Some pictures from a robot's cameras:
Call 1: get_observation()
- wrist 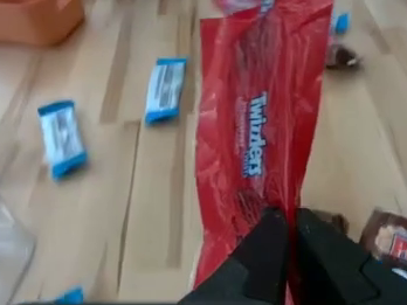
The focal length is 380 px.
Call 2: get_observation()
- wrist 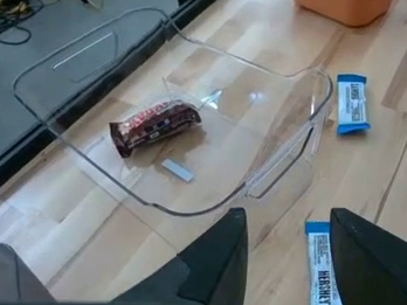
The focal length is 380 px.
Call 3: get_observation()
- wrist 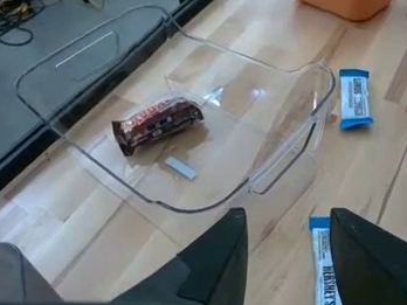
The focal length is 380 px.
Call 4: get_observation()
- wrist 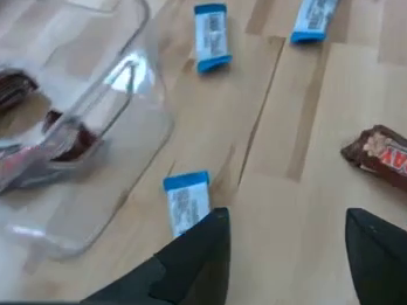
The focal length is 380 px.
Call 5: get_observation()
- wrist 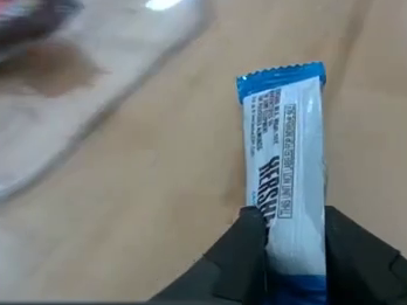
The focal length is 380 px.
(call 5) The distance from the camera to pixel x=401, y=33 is 157mm.
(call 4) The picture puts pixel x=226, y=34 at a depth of 380mm.
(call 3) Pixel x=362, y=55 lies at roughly 456mm from the camera.
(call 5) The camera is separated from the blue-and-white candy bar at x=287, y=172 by 103mm.
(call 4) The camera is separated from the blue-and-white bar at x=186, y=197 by 270mm.
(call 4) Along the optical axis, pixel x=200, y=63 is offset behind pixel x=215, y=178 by 60mm.
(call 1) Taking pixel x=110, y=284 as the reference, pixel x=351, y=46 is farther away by 127mm.
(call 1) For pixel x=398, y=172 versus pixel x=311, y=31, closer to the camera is pixel x=311, y=31.
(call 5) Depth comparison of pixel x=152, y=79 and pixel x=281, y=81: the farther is pixel x=152, y=79.
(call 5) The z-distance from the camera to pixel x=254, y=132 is 121mm.
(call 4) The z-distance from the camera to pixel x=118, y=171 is 311mm.
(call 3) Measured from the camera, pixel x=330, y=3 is 517mm away.
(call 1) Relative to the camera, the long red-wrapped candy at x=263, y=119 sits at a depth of 108mm.
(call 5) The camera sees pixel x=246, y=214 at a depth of 99mm.
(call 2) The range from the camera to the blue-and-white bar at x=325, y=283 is 272mm.
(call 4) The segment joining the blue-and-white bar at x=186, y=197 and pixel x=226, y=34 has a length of 189mm.
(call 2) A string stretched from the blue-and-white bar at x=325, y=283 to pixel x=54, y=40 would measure 2577mm.
